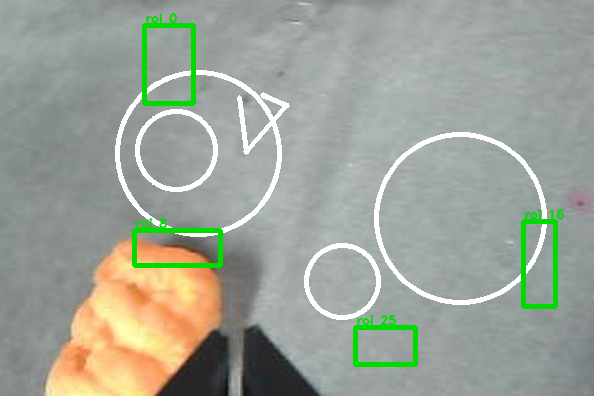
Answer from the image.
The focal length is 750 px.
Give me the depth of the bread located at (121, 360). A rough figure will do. Approx. 12 in.
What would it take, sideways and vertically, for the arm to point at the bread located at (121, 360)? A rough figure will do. 2 in to the left, 4 in down.
